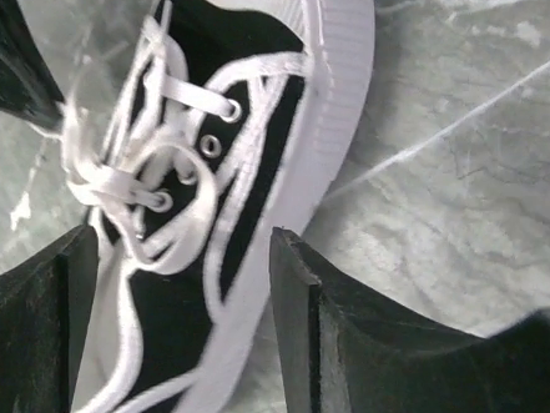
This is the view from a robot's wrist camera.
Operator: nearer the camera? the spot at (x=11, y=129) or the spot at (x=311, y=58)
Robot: the spot at (x=311, y=58)
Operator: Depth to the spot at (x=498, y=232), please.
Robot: 7.7in
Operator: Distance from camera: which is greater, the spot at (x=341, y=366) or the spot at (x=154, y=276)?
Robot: the spot at (x=154, y=276)
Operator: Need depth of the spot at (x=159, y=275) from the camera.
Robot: 8.0in
